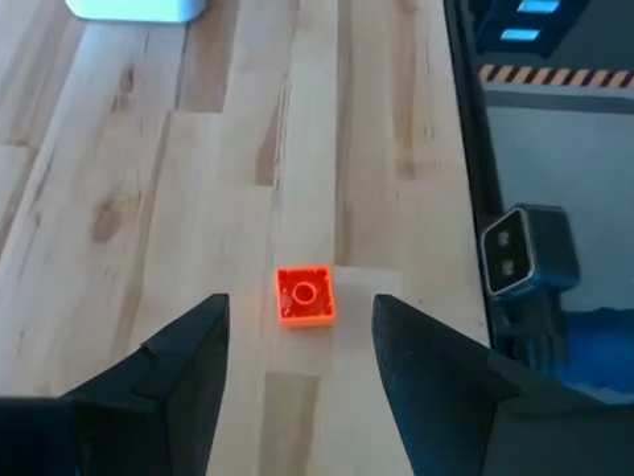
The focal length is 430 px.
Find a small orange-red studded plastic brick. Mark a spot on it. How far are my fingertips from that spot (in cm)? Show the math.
Where the fingertips would meet: at (308, 317), depth ≈ 11.0 cm
Small orange-red studded plastic brick: at (301, 282), depth ≈ 25.0 cm
Ahead = object depth - fingertip depth = 25.0 - 11.0 = 14.0 cm
Right of the fingertips ≈ 0.9 cm
Down from the fingertips ≈ 0.4 cm
Straight-line distance = √(ahead² + right² + down²) = √(14.0² + 0.9² + 0.4²) = 14.0 cm
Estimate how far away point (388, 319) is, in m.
0.094
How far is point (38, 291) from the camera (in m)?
0.271
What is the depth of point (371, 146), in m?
0.317
